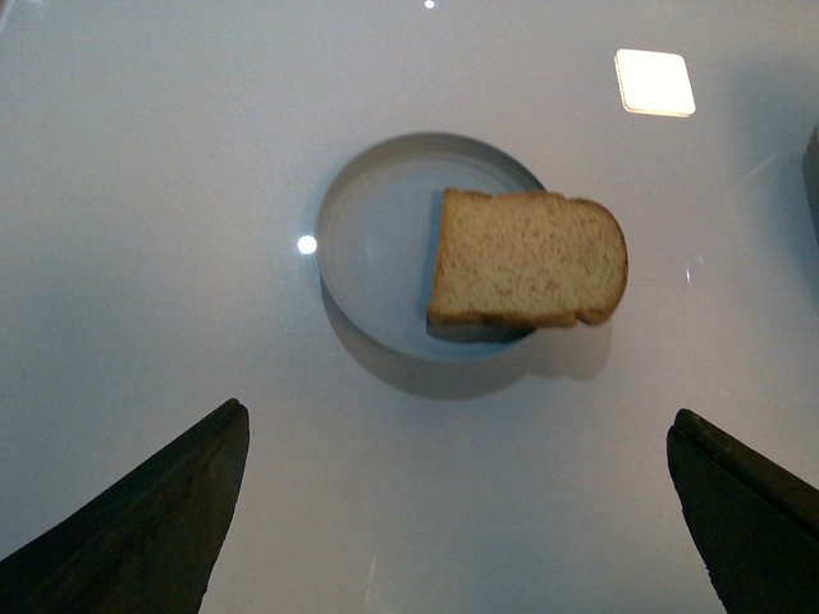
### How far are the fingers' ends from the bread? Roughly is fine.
29 centimeters

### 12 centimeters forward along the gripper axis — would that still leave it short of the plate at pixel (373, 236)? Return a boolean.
true

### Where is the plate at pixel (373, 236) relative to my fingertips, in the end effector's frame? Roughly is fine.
4 centimeters left, then 8 centimeters down, then 30 centimeters forward

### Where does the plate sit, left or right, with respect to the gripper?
left

